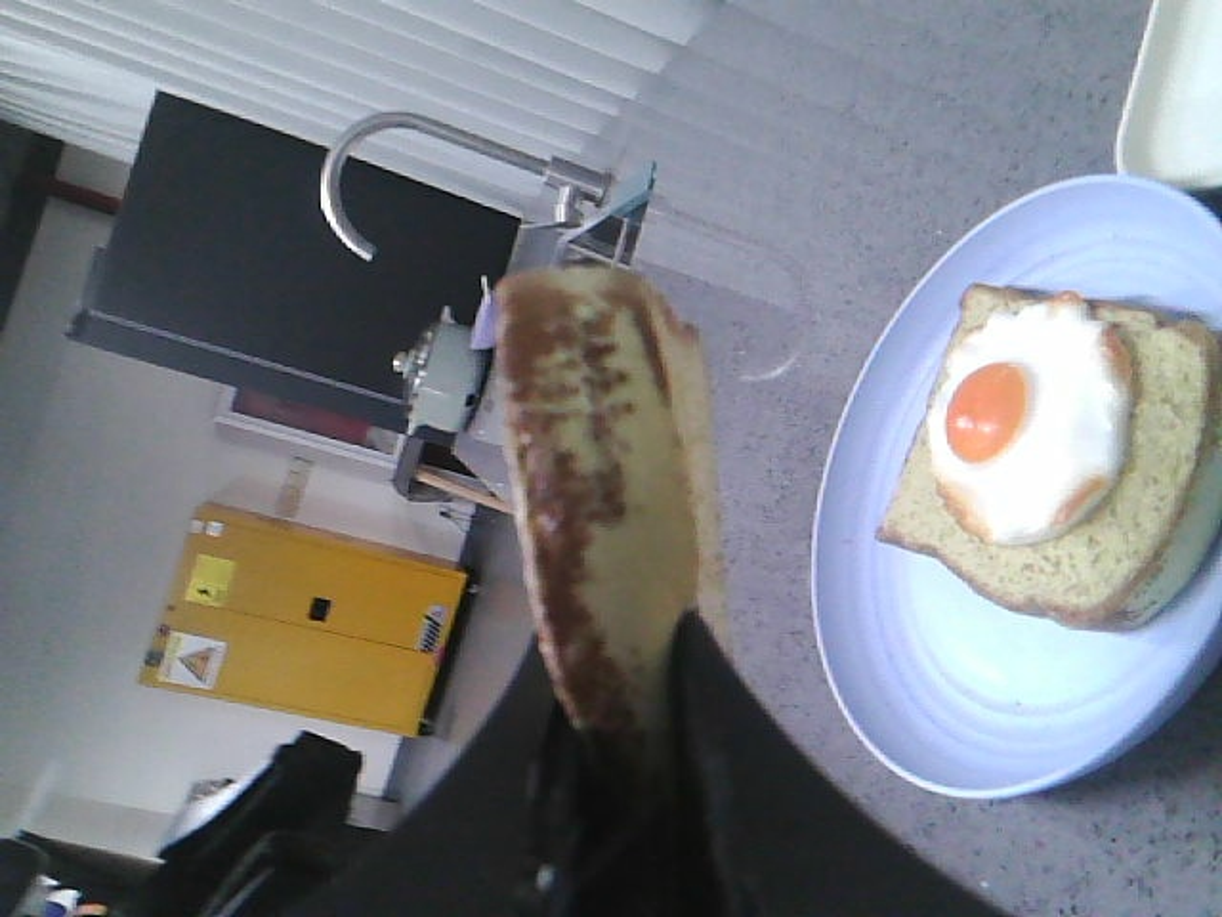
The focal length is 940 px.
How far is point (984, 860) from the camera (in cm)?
33.2
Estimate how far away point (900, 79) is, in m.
0.569
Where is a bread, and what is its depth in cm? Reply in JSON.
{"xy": [604, 386], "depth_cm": 9.6}
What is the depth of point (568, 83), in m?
1.391
